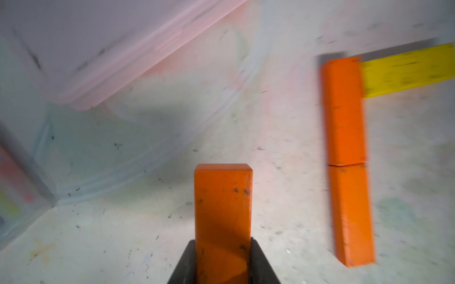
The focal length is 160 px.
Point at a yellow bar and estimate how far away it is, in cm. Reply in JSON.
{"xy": [406, 71], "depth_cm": 14.0}
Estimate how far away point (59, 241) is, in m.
0.15
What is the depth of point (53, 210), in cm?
14.5
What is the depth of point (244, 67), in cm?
14.6
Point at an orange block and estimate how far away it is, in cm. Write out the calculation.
Position in the image: (223, 208)
Edge pixels: (195, 224), (251, 224)
Apparent size = 251 - 195 = 56 px
Real size: about 2.7 cm
Depth = focal length * real size / apparent size = 160 * 2.7 / 56 = 7.7 cm
